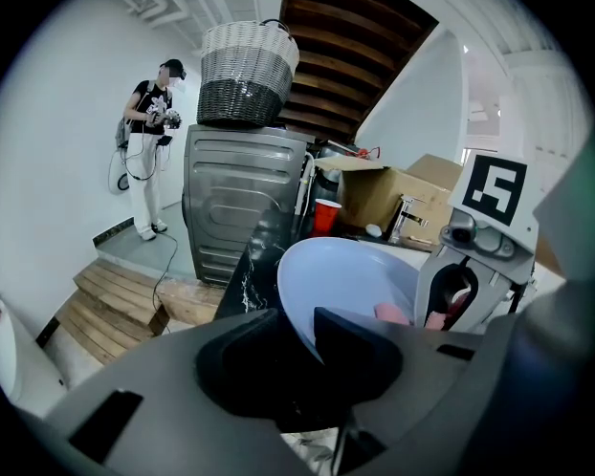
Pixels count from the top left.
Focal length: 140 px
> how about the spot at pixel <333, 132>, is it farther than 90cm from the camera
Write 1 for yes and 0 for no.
1
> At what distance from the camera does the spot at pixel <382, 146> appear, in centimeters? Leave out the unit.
140.9
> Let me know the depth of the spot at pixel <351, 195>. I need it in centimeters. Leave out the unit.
73.6
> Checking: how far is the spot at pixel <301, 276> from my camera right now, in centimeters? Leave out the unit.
19.2
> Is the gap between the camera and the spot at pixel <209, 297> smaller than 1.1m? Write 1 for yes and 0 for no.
1
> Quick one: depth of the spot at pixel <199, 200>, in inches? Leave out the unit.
21.9
